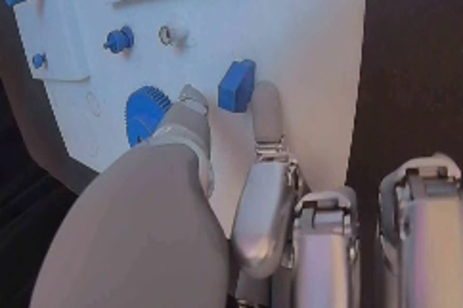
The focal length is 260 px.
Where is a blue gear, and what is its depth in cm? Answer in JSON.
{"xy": [146, 108], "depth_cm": 18.7}
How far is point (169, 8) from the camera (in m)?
0.153
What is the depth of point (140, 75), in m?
0.196
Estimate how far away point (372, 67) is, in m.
0.113
